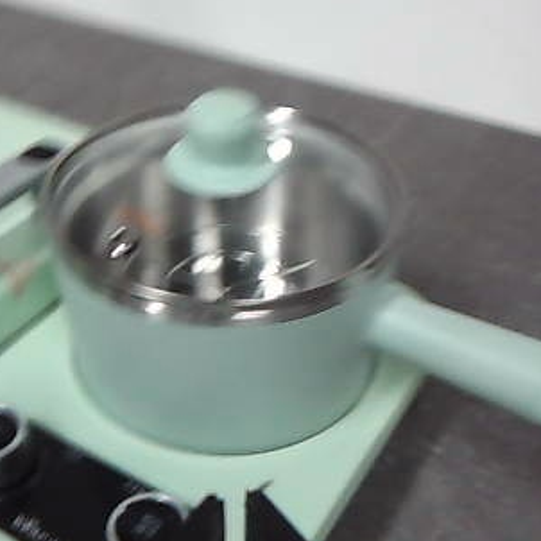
Depth to the lid at (158, 212), please. Tell me briefly.

Roughly 15.9 in from the viewpoint.

Can you estimate how long the lid at (158, 212) is? Tell me briefly.

About 6.1 in, I think.

